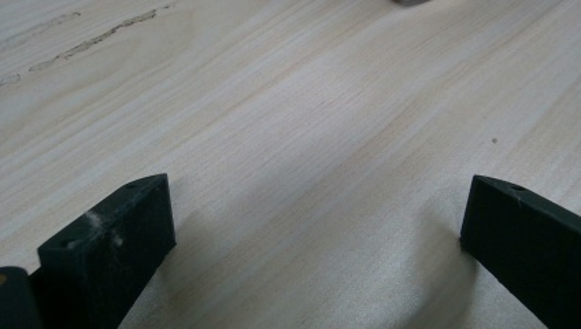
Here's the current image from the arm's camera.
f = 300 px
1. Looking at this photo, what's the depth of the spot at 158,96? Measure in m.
The camera is 0.122 m from the spot at 158,96.
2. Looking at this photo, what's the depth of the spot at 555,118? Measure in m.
The camera is 0.117 m from the spot at 555,118.
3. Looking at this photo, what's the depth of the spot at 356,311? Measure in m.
The camera is 0.087 m from the spot at 356,311.
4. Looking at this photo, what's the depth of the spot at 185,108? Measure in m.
The camera is 0.120 m from the spot at 185,108.
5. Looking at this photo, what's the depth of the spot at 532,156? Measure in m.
The camera is 0.109 m from the spot at 532,156.
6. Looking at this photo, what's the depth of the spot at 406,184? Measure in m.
The camera is 0.105 m from the spot at 406,184.
